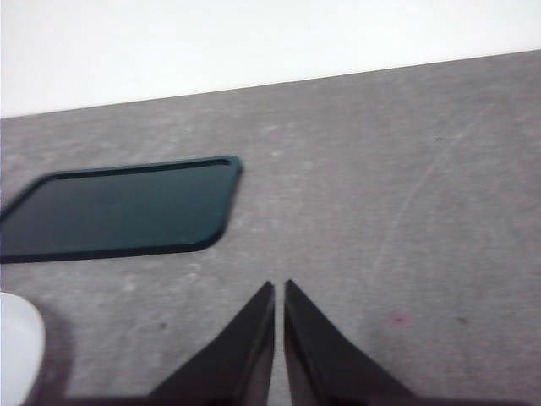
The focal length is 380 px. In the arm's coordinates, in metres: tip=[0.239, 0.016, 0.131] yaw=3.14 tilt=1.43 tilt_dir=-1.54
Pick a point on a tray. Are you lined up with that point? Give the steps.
Tray: at (119, 207)
Going straight down, the gripper lands: below the image
Offset right in the image ≈ -0.188 m
Offset up in the image ≈ 0.255 m
Image right, in the arm's axes = (cos(yaw), sin(yaw)) = (cos(3.14), sin(3.14)) = (-1.000, 0.002)
Image up, in the arm's axes = (-sin(yaw), cos(yaw)) = (-0.002, -1.000)
Move = offset right * image right + offset up * image up = -0.188 * (-1.000, 0.002) + 0.255 * (-0.002, -1.000) = (0.187, -0.255) m
Target = tip + move = (0.239, 0.016) + (0.187, -0.255) = (0.426, -0.239) m
Length of the move = sqrt(0.187^2 + (-0.255)^2) = 0.316 m
Lined up (within 0.02 m)? 0.316 >= 0.02, so no
